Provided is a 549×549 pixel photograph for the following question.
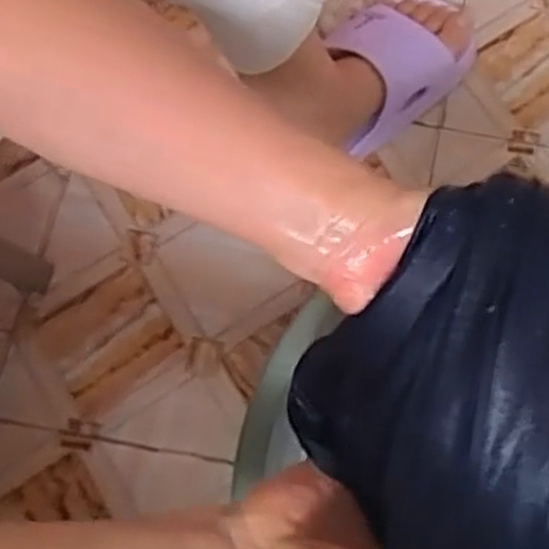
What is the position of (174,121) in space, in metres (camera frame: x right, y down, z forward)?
(-0.041, -0.066, 0.351)

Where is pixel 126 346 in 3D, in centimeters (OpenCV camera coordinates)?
(-11.1, 5.3, 68.0)

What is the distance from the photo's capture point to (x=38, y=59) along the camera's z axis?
0.336 metres

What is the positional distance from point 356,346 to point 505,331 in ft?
0.269

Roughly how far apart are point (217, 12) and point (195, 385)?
0.319 meters

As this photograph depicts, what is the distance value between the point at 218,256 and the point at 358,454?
0.306 m

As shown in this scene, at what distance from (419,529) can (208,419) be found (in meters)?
0.304

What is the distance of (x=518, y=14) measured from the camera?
0.689m

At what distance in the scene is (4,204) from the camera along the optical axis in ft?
2.364

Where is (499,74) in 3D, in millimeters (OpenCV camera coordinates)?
(200, -179, 685)

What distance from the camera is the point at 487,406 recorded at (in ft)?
1.092

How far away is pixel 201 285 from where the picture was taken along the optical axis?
686 millimetres

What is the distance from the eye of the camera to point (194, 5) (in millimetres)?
446

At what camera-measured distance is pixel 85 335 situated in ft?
2.256

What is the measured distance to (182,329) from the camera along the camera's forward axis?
676 mm

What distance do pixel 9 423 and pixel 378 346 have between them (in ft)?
1.306

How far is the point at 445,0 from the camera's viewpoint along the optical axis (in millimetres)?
689
